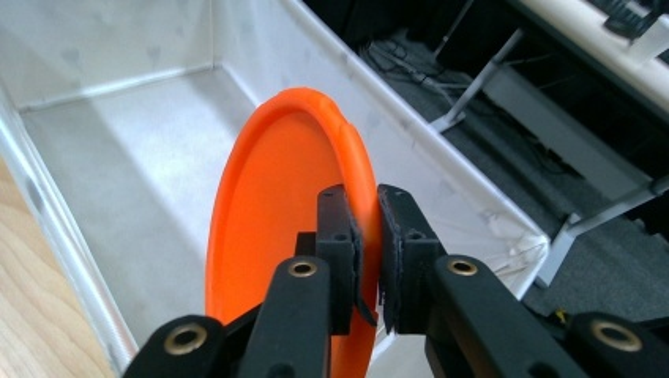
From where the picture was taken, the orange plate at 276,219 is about 19.3 centimeters away.
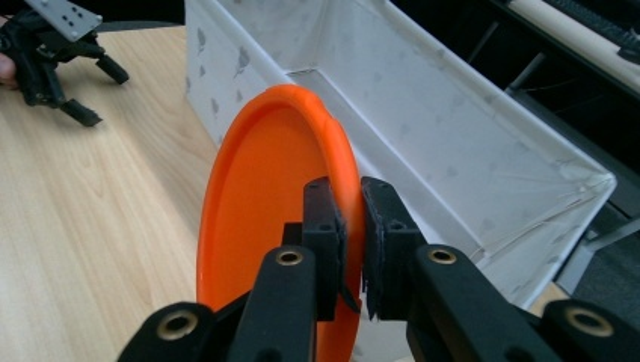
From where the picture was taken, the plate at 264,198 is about 19.5 centimeters away.
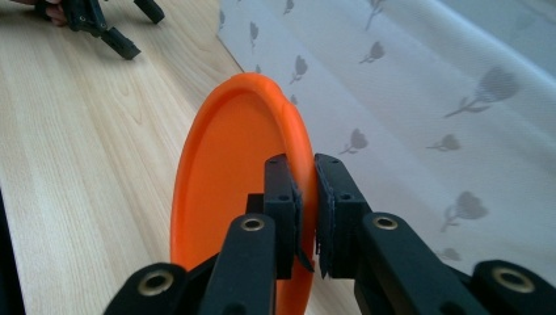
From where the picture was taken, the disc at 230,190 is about 18.9 centimeters away.
